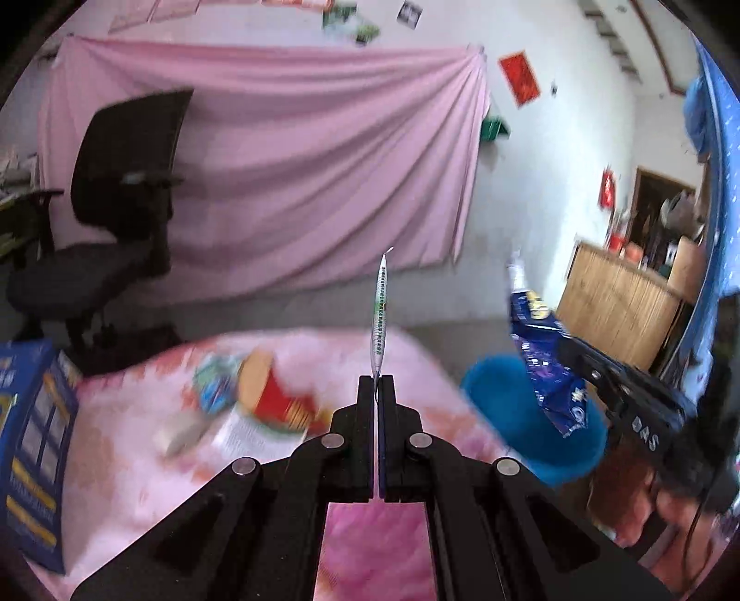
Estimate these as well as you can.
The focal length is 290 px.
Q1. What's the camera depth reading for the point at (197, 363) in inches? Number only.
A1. 10.9

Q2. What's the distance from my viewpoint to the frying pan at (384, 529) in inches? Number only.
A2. Not visible.

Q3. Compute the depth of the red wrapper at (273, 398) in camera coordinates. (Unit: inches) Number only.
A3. 7.6

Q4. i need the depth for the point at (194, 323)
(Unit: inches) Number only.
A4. 40.6

